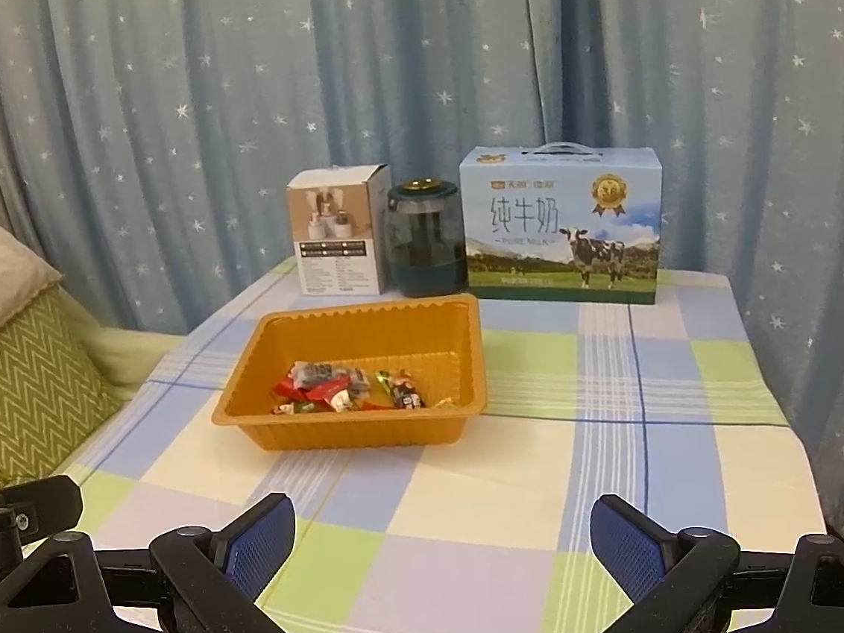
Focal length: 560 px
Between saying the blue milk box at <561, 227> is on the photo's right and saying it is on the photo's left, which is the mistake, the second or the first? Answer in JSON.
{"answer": "the second"}
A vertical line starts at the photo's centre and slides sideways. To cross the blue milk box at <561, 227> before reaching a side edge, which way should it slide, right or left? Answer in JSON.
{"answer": "right"}
